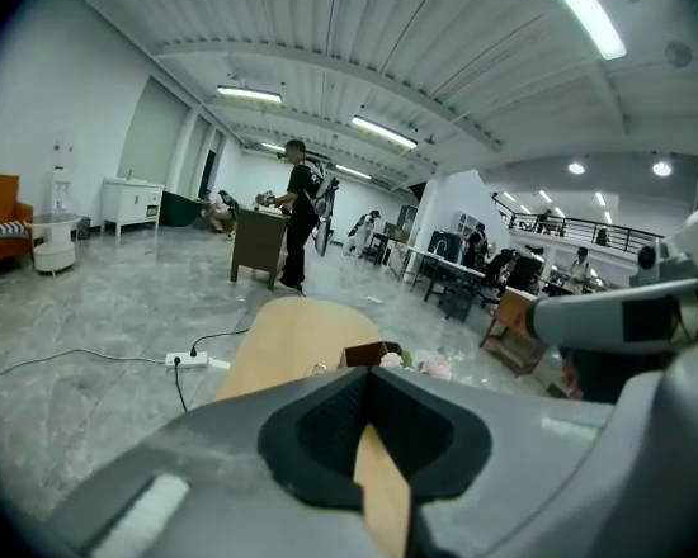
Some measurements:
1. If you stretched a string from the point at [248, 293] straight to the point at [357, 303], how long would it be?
1.1 m.
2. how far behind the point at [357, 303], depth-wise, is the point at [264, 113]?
0.7 m.
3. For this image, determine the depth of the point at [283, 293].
1.9 m.
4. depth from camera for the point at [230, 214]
3.4 m.
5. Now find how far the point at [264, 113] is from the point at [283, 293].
3.6 m.
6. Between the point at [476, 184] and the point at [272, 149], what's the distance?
5.6 m.
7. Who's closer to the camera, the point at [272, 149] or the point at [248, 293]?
The point at [248, 293].
